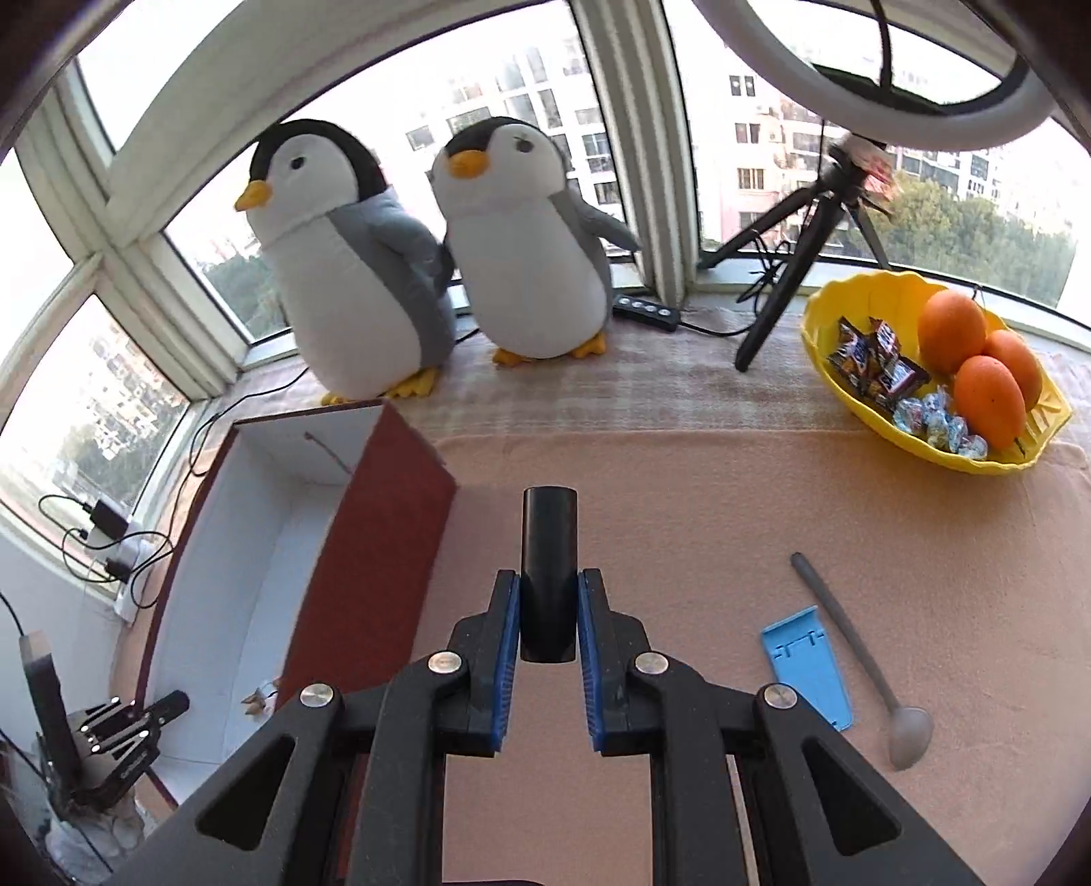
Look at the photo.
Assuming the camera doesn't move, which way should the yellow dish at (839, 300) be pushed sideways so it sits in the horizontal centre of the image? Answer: left
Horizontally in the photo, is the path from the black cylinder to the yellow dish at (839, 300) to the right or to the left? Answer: right
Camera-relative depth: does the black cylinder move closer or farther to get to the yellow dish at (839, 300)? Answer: farther
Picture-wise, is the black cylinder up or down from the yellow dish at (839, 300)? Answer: down
